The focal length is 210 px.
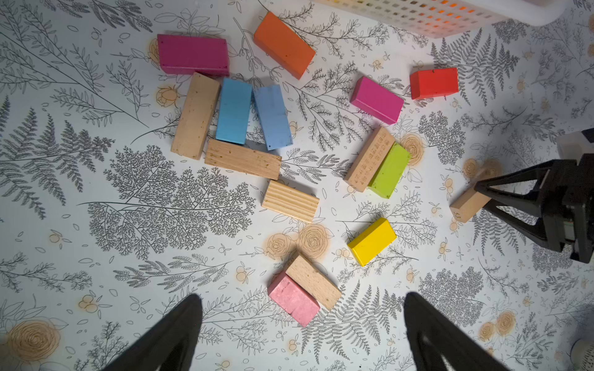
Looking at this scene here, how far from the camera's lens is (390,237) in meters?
0.262

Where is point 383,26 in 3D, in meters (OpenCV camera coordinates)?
(0.102, -0.181, 0.254)

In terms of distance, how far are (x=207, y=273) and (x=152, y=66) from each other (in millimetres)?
204

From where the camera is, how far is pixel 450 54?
27.9cm

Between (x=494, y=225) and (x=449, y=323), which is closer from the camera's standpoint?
(x=449, y=323)

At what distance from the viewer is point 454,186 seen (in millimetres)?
297

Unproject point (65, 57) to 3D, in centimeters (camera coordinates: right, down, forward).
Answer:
(-21.0, -10.7, 18.6)

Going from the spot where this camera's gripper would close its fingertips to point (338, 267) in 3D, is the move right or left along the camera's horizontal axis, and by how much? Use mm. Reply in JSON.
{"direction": "right", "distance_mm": 48}

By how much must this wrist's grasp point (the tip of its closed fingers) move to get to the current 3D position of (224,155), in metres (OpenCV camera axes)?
(-0.076, -0.078, 0.114)

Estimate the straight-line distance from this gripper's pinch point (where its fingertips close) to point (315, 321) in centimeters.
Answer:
20.3

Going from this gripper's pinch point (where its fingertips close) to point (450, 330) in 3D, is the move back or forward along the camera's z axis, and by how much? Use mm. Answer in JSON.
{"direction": "back", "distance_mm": 25}

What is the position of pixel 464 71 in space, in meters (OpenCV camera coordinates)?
(0.226, -0.146, 0.287)

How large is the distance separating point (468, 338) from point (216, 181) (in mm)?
218

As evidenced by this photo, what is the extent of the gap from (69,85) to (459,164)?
17.77 inches

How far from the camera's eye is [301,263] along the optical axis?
0.781ft

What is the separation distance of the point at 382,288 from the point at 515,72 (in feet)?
1.168

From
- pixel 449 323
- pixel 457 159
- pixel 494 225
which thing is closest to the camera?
pixel 449 323

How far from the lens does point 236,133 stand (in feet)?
0.692

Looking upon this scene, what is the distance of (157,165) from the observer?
8.25 inches

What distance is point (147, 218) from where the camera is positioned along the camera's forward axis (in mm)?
211

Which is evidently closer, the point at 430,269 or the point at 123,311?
the point at 123,311

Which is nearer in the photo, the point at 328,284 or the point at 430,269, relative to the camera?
the point at 328,284

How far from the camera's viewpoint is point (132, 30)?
19.6 centimetres

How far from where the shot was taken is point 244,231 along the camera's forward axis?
0.234 meters

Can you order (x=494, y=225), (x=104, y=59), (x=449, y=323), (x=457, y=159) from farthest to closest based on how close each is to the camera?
(x=494, y=225) > (x=457, y=159) > (x=104, y=59) > (x=449, y=323)

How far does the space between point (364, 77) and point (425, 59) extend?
0.103m

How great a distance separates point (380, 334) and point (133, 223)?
1.076 ft
